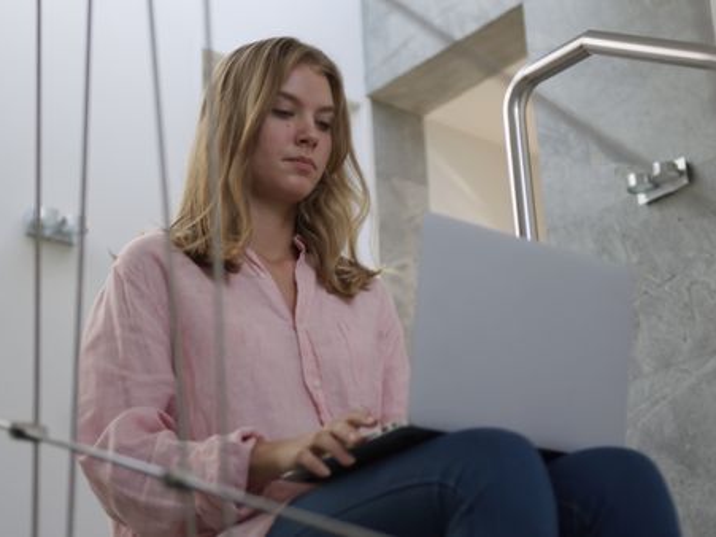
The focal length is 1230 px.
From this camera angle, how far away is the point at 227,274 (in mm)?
1173

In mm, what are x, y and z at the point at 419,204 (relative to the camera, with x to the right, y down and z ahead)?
(179, -186, 3553)

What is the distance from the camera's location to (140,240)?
3.75ft

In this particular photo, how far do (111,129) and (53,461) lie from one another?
2.79 feet

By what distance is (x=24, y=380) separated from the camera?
106 inches

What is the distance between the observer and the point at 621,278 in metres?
1.04

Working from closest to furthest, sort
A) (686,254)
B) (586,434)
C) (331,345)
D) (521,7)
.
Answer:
(586,434), (331,345), (686,254), (521,7)

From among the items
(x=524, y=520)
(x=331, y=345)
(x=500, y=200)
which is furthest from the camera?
(x=500, y=200)

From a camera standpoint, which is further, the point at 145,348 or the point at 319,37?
the point at 319,37

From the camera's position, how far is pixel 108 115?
3012 mm

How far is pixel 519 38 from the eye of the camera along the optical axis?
3.18m

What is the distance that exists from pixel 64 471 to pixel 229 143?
157 centimetres

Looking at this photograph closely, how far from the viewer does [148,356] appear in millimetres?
1063

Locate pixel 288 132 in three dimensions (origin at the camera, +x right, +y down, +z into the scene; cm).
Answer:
(-7, -14, 126)

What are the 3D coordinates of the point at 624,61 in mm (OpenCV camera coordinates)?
(558, -433, 2568)

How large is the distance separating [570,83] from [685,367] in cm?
75

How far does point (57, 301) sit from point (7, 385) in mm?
233

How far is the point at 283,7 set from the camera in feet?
11.3

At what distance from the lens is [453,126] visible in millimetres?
3895

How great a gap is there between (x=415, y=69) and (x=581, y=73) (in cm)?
80

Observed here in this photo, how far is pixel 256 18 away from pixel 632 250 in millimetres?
1421

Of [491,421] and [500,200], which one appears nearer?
[491,421]

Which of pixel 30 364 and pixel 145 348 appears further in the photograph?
pixel 30 364
